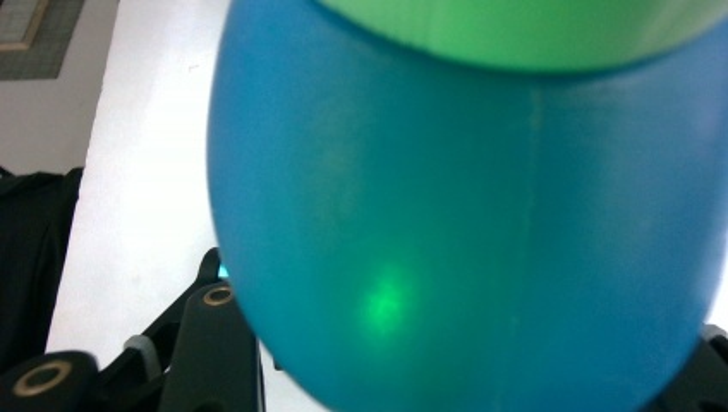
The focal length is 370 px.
**Question:** Taking depth into account, what's the distance between pixel x=206, y=212 and pixel x=91, y=138? [meters] Answer in JSON.
**Answer:** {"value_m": 0.096}

**Question:** Taking depth into account, what's the distance between pixel x=136, y=272 and pixel x=191, y=33? [meters] Answer in JSON.
**Answer:** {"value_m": 0.176}

**Question:** Taking depth into account, what's the distance between pixel x=57, y=158 and pixel x=153, y=112? [meters] Answer in JSON.
**Answer:** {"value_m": 0.853}

**Question:** Estimate depth: pixel x=153, y=112. [meters] Answer in JSON.
**Answer:** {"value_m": 0.241}

**Question:** For pixel x=91, y=138 and pixel x=191, y=33, whose distance to the camera is larger? Answer in JSON.
**Answer:** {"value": "pixel x=191, y=33"}

**Question:** Estimate how far from the lens pixel x=201, y=131 is. [meters] Answer in JSON.
**Answer:** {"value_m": 0.235}

**Question:** Depth of pixel x=136, y=272 from the viewer? [meters] Answer in JSON.
**Answer:** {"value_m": 0.197}

**Question:** Compute the depth of pixel x=57, y=158 in camera coordinates. [meters] Answer in JSON.
**Answer:** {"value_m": 0.865}

